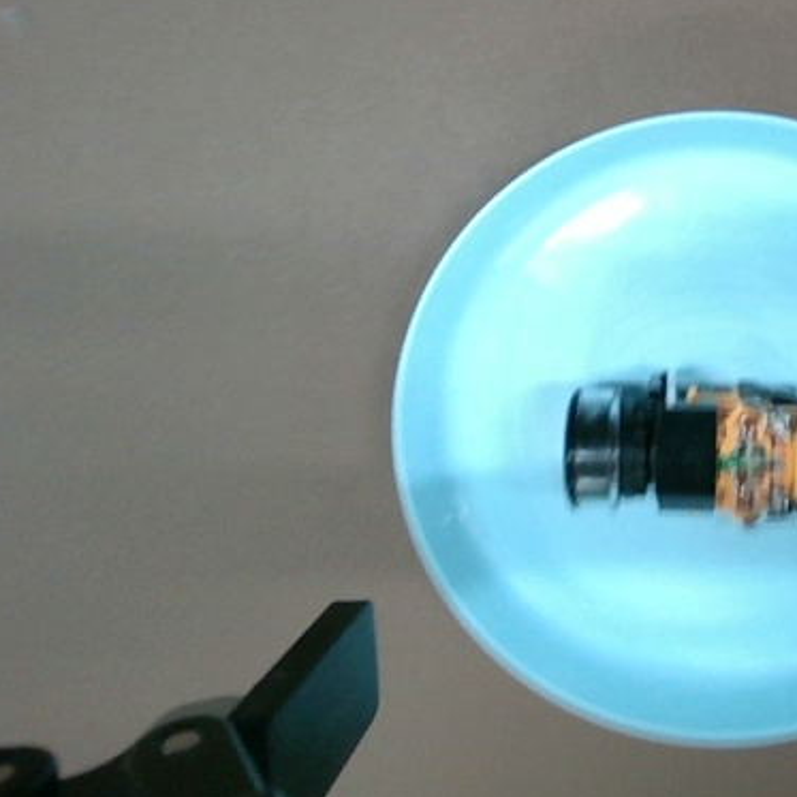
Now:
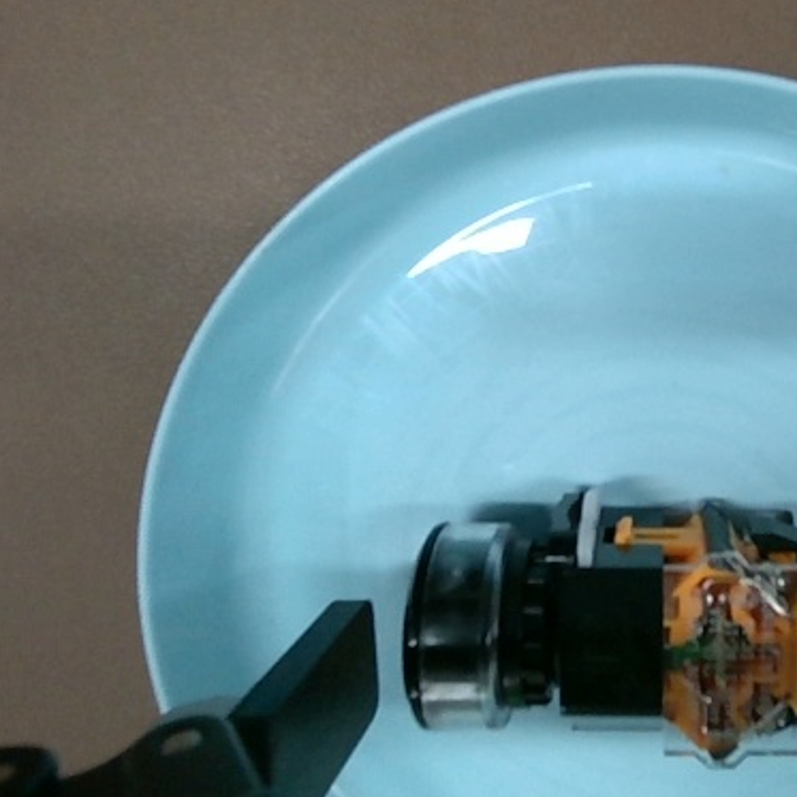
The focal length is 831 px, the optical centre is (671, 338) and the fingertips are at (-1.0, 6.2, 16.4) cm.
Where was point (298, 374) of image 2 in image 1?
[487, 298]
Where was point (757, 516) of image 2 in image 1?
[774, 388]
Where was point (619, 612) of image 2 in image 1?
[690, 436]
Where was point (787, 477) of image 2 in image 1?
[795, 368]
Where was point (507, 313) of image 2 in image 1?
[618, 260]
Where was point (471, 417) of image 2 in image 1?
[594, 325]
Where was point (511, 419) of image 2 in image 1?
[620, 326]
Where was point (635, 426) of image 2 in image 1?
[698, 331]
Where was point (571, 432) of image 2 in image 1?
[659, 334]
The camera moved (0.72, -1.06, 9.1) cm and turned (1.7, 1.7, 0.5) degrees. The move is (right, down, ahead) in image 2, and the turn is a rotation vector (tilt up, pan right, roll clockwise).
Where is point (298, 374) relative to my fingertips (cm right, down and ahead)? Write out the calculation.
In image 1: (487, 298)
Lens distortion: small
With the camera's turn undone = (487, 298) rotated by (-1.7, -1.7, -0.5) degrees = (461, 324)
Shift in x = 461 - 298 = 163 px
Pixels from centre = 461 - 671 = -210 px
Depth = (focal length * move right - pixels from centre * move ahead) / shift = (831 * 0.72 - (-210) * 9.1) / 163 = (598.32 - (-1911)) / 163 = 2509.32 / 163 = 15.4 cm
Right of the camera = (x - centre x) * depth / focal length = (298 - 671) * 15.4 / 831 = -6.9 cm
Down from the camera = (y - centre y) * depth / focal length = (374 - 338) * 15.4 / 831 = 0.7 cm
From the fingertips = (right, down, depth) - fingertips = (-6.9, 0.7, 15.4) - (-1.0, 6.2, 16.4) = (-5.9, -5.5, -1.0) cm
Is that point where the fingertips would close? no
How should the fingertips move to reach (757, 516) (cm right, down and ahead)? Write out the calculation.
In image 1: (774, 388)
Lens distortion: small
With the camera's turn undone = (774, 388) rotated by (-1.7, -1.7, -0.5) degrees = (750, 412)
Shift in y = 412 - 516 = -104 px
Pixels from centre = 412 - 338 = 74 px
Depth = (focal length * move down - pixels from centre * move ahead) / shift = (831 * (-1.06) - 74 * 9.1) / (-104) = (-880.86 - 673.4) / (-104) = -1554.26 / (-104) = 14.9 cm
Right of the camera = (x - centre x) * depth / focal length = (757 - 671) * 14.9 / 831 = 1.5 cm
Down from the camera = (y - centre y) * depth / focal length = (516 - 338) * 14.9 / 831 = 3.2 cm
From the fingertips = (right, down, depth) - fingertips = (1.5, 3.2, 14.9) - (-1.0, 6.2, 16.4) = (2.5, -3.0, -1.5) cm
Is that point where the fingertips would close? no
